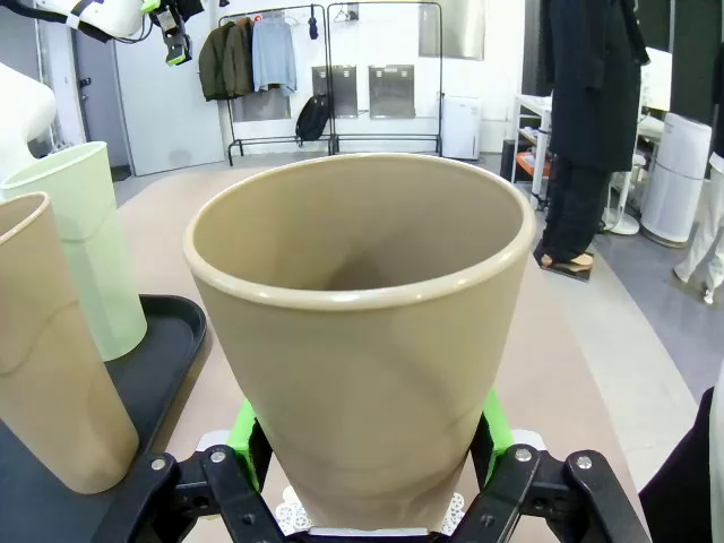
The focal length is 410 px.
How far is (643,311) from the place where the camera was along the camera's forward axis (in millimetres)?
1682

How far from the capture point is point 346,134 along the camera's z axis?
3766 millimetres

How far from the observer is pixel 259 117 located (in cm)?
371.6

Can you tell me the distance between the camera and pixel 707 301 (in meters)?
1.699

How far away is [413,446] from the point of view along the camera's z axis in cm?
8.5

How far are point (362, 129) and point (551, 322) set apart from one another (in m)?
3.754

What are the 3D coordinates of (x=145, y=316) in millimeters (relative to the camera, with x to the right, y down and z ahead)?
(-195, 28, 330)

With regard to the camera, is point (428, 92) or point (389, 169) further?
point (428, 92)

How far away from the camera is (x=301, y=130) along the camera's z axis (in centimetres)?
359.7

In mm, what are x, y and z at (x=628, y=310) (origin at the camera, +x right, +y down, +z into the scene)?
(1287, 123, 1706)

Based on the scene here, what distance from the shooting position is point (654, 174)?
217.6cm

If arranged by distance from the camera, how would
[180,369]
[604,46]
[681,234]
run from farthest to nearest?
1. [681,234]
2. [604,46]
3. [180,369]

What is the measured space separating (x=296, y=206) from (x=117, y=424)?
0.174 meters

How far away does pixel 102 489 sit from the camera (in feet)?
0.606

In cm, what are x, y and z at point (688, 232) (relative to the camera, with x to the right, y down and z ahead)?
(221.1, -35.9, 215.3)

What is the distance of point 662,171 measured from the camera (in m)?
2.081

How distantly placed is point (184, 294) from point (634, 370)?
1.656m

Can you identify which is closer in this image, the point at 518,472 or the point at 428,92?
the point at 518,472

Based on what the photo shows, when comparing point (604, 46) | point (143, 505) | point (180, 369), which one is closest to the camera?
point (143, 505)

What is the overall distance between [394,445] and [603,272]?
2319 mm

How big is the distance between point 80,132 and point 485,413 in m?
5.303

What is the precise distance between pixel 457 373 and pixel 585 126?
1898mm

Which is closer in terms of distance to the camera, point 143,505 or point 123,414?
point 143,505
